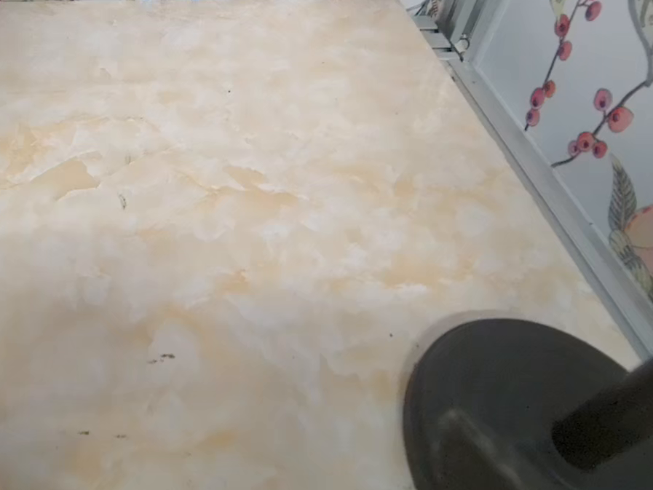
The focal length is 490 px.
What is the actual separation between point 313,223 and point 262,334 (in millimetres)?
74

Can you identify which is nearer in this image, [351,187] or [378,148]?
[351,187]

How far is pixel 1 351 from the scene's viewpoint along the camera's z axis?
0.681 ft

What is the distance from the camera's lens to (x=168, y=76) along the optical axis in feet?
1.127

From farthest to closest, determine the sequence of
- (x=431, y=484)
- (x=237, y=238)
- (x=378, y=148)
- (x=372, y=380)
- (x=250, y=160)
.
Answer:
(x=378, y=148), (x=250, y=160), (x=237, y=238), (x=372, y=380), (x=431, y=484)

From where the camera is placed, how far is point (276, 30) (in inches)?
15.95

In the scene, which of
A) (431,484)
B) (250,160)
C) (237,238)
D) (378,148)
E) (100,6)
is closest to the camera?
(431,484)

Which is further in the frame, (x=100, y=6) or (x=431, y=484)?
(x=100, y=6)

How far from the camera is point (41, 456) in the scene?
0.627ft

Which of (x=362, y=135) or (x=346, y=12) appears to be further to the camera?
(x=346, y=12)

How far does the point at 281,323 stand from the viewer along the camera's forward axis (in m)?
0.253

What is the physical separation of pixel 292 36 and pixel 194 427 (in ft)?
1.006

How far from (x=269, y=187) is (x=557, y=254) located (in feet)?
0.537

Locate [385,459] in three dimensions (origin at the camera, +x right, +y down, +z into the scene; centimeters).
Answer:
(2.1, 8.2, 23.0)

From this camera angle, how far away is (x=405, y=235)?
0.304m

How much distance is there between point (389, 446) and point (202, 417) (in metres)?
0.080

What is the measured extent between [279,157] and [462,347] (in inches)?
5.72

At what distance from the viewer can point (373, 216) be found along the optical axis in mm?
307

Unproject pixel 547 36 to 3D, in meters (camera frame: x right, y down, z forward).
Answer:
(0.168, -0.157, 0.427)

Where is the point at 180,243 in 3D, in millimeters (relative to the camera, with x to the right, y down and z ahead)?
(-82, 0, 265)

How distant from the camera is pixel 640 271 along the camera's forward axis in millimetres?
386

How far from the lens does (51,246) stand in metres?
0.243

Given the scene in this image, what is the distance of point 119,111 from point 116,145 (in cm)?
3.3
